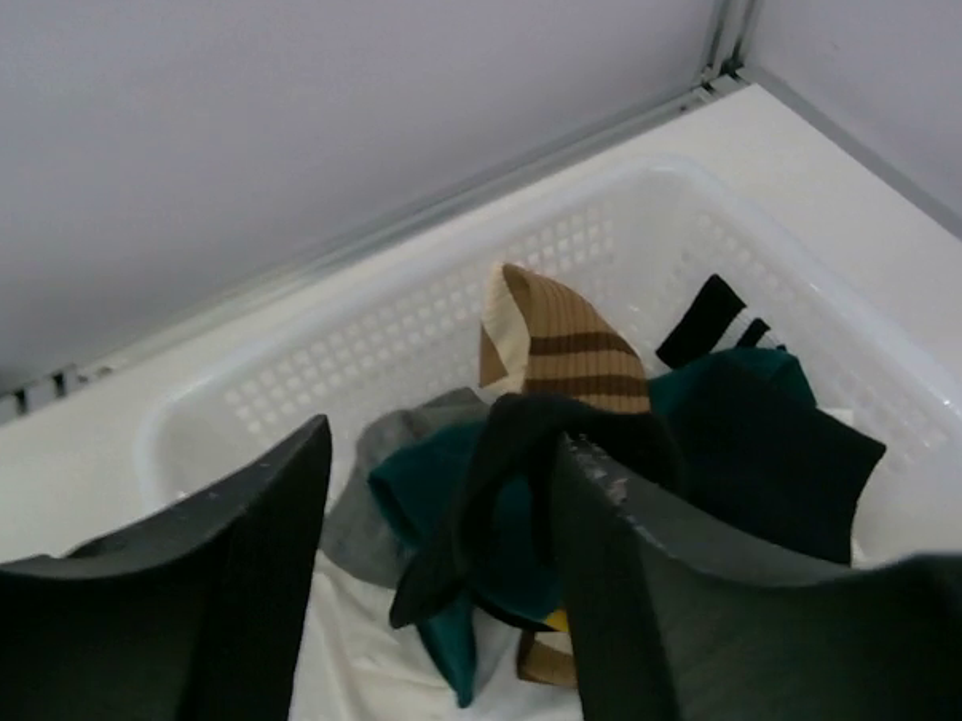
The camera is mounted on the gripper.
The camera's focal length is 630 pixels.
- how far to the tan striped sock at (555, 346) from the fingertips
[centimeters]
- 20.7cm
